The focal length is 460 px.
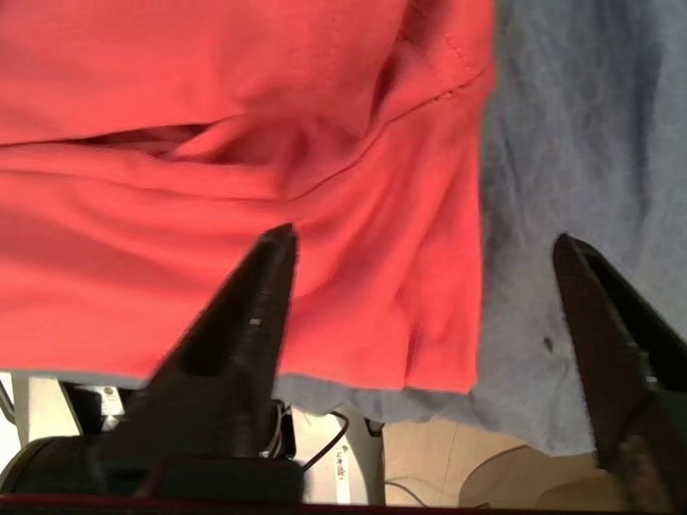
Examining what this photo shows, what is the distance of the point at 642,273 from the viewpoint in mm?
178

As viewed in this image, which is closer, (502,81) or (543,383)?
(502,81)

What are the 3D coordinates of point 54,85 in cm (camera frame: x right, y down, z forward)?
(-9.5, -5.7, 16.0)

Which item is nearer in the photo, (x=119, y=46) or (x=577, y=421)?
(x=119, y=46)

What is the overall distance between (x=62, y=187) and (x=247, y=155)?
0.229ft

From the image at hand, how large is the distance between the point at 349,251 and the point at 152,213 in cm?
7.4

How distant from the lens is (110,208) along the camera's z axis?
7.03 inches

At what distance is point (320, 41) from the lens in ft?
0.490

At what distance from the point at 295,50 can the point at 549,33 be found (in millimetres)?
83

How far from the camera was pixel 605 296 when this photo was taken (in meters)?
0.092

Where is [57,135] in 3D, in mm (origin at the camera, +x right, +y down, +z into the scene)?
(-98, -42, 168)

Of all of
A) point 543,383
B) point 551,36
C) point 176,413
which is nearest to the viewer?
point 176,413

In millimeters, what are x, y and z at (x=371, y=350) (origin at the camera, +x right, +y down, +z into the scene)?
(11, 39, 193)

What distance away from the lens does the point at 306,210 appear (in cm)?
17.2

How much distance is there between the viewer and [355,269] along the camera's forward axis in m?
0.181

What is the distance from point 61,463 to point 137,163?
1.528 ft

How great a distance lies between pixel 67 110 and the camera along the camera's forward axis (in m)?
0.163

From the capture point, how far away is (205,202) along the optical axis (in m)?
0.175

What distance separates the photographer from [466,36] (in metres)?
0.140

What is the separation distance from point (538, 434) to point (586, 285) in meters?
0.171

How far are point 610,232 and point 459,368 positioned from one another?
0.081 meters

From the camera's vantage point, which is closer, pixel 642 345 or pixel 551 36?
pixel 642 345

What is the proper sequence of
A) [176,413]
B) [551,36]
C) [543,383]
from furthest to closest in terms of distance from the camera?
1. [543,383]
2. [551,36]
3. [176,413]
